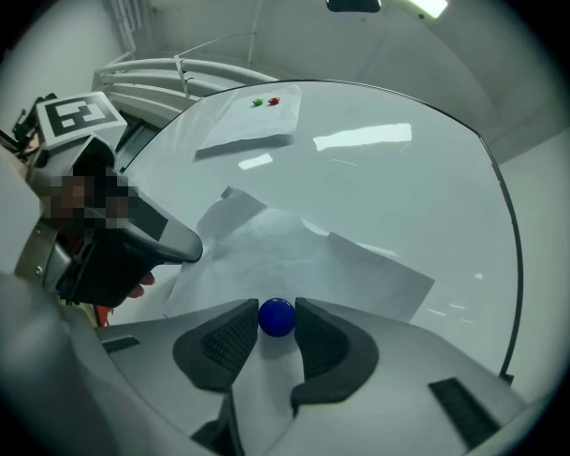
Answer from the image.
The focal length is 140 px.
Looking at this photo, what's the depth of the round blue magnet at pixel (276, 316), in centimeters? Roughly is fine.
10 cm

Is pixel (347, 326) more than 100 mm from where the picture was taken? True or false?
false

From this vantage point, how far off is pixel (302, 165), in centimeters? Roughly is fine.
17 cm

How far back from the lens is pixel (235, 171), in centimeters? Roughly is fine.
19 cm

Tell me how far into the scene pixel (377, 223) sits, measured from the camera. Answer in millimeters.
126 mm

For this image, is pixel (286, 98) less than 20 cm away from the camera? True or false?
false

